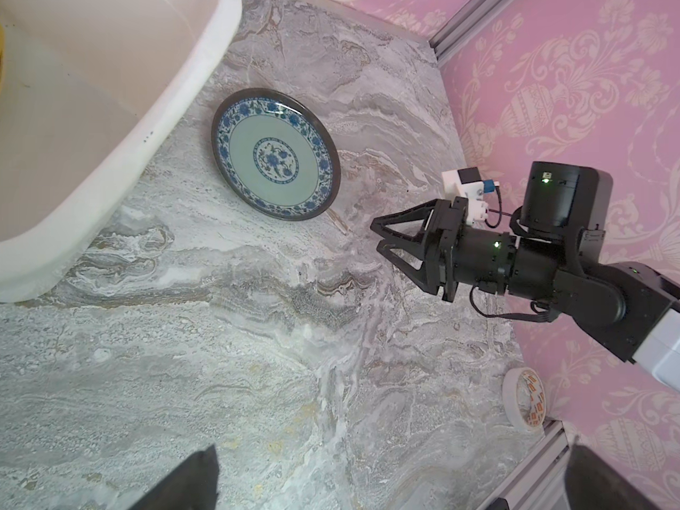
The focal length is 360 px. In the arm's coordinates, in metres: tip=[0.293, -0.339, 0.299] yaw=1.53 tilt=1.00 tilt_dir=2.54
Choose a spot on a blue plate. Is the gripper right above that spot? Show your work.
Blue plate: at (276, 154)
Spot straight below the gripper: (169, 419)
Offset right in the picture: about 0.064 m
Offset up in the picture: about 0.266 m
Picture right, in the arm's axes = (cos(yaw), sin(yaw)) = (cos(1.53), sin(1.53)) = (0.041, 0.999)
Picture up, in the arm's axes = (-sin(yaw), cos(yaw)) = (-0.999, 0.041)
Move = offset right * picture right + offset up * picture up = 0.064 * (0.041, 0.999) + 0.266 * (-0.999, 0.041) = (-0.263, 0.075) m
Goal = tip + move = (0.293, -0.339) + (-0.263, 0.075) = (0.030, -0.264) m
Length of the move = sqrt((-0.263)^2 + 0.075^2) = 0.273 m
Lined up (within 0.02 m)? 0.273 >= 0.02, so no
